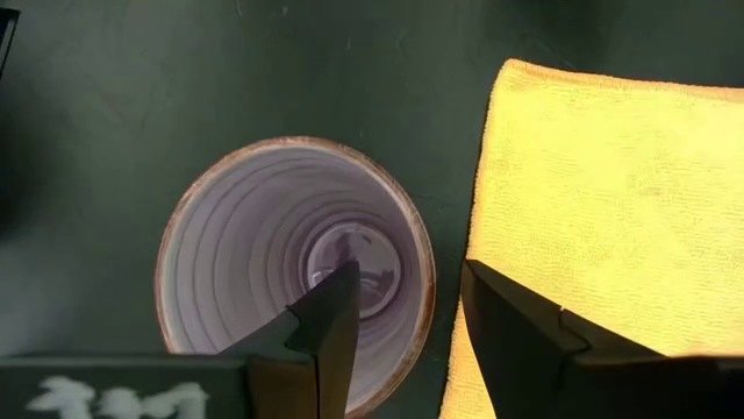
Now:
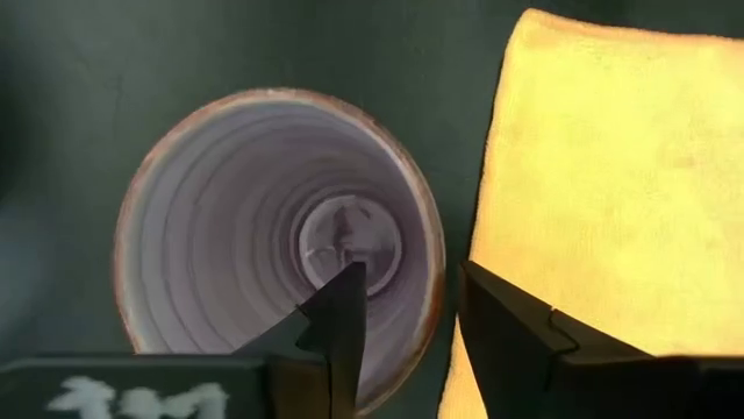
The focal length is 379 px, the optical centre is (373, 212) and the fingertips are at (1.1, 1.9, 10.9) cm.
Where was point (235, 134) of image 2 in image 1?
[256, 174]
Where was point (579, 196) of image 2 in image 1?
[560, 221]
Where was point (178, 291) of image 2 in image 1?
[204, 307]
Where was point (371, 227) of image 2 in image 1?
[371, 251]
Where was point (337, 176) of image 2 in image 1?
[341, 207]
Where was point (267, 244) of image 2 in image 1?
[279, 265]
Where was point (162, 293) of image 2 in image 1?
[192, 309]
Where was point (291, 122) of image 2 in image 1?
[303, 163]
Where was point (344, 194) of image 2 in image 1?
[348, 223]
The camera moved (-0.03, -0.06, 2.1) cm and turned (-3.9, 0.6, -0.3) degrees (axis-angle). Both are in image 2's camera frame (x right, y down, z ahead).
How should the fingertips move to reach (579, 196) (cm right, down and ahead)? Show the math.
In image 1: (560, 221)
Lens distortion: small
With the camera's turn undone = (560, 221) rotated by (3.9, -0.6, 0.3) degrees = (555, 196)
Parallax in x = 555 - 579 = -24 px
Pixels from centre = 555 - 373 = 182 px
Depth = (focal length × move right - pixels from centre × move ahead) / parallax = (379 × (-0.03) - 182 × 2.1) / (-24) = (-11.37 - 382.2) / (-24) = -393.57 / (-24) = 16.4 cm
Right of the camera = (x - centre x) × depth / focal length = (579 - 373) × 16.4 / 379 = 8.9 cm
Down from the camera = (y - centre y) × depth / focal length = (196 - 212) × 16.4 / 379 = -0.7 cm
From the fingertips = (right, down, depth) - fingertips = (8.9, -0.7, 16.4) - (1.1, 1.9, 10.9) = (7.8, -2.6, 5.5) cm
Between the fingers? no
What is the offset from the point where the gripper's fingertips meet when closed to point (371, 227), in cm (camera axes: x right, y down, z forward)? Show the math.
In image 1: (371, 251)
Lens distortion: small
With the camera's turn undone = (371, 251) rotated by (3.9, -0.6, 0.3) degrees = (367, 225)
Parallax in x = 367 - 371 = -4 px, too small to triangulate
Estimated depth ≈ 17.0 cm
Right of the camera = (x - centre x) × depth / focal length = (371 - 373) × 17.0 / 379 = -0.1 cm
Down from the camera = (y - centre y) × depth / focal length = (227 - 212) × 17.0 / 379 = 0.7 cm
From the fingertips = (right, down, depth) - fingertips = (-0.1, 0.7, 17.0) - (1.1, 1.9, 10.9) = (-1.2, -1.2, 6.1) cm
Between the fingers? no
